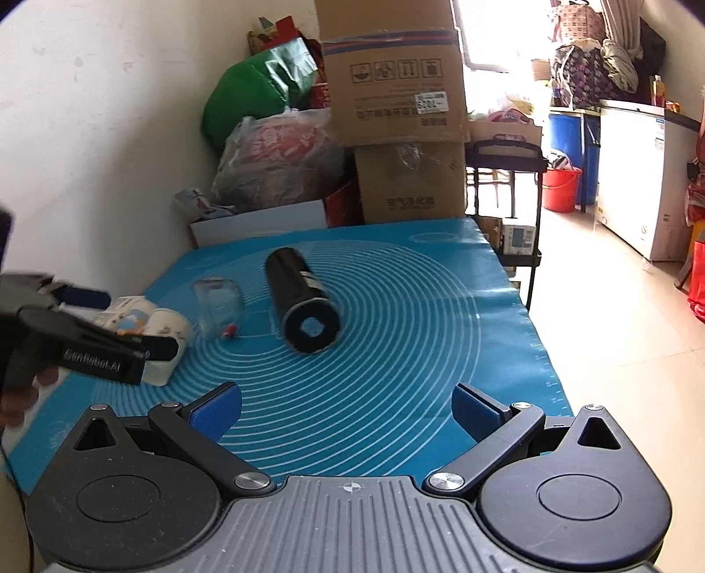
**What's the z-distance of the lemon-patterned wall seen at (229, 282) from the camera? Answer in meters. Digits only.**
not in this picture

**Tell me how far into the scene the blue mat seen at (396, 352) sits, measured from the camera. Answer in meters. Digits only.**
0.340

